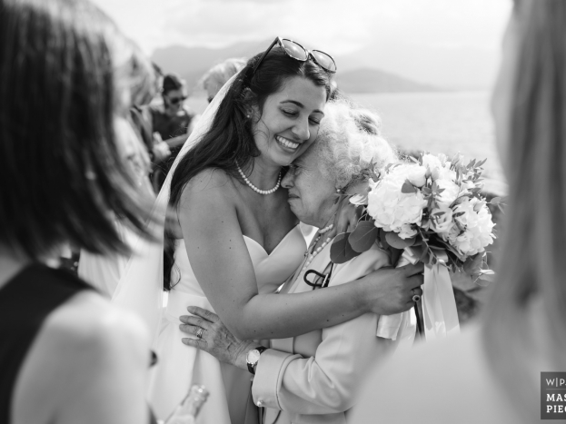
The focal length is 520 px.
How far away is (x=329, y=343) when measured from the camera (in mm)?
2193

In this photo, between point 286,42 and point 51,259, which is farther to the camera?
point 286,42

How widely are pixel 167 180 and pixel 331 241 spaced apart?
2.99 feet

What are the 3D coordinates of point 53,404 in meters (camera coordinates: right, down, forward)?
(-0.36, 0.30, 0.82)

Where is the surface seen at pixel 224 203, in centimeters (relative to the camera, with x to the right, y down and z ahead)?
(-27, -4, 241)

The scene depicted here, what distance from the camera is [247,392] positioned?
2.55m

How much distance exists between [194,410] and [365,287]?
46.7 inches

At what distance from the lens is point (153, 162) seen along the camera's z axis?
217 inches

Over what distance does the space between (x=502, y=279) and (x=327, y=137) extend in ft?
6.37

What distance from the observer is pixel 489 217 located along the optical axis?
2140mm

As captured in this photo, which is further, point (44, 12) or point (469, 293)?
point (469, 293)

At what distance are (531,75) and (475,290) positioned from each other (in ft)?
17.0

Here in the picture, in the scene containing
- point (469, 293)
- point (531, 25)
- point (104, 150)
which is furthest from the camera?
point (469, 293)

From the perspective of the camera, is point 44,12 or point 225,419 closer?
point 44,12

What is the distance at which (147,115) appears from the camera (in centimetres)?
668

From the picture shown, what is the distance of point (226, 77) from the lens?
12.6 feet

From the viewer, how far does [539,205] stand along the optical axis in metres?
0.68

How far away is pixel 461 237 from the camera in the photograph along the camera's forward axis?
207 centimetres

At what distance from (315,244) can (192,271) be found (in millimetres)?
637

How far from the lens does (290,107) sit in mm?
2572

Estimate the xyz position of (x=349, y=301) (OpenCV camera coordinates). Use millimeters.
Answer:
(277, 375, 2182)

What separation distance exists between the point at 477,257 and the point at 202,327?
1.31 metres

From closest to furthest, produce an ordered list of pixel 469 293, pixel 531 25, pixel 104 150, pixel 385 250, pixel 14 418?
pixel 531 25 → pixel 14 418 → pixel 104 150 → pixel 385 250 → pixel 469 293
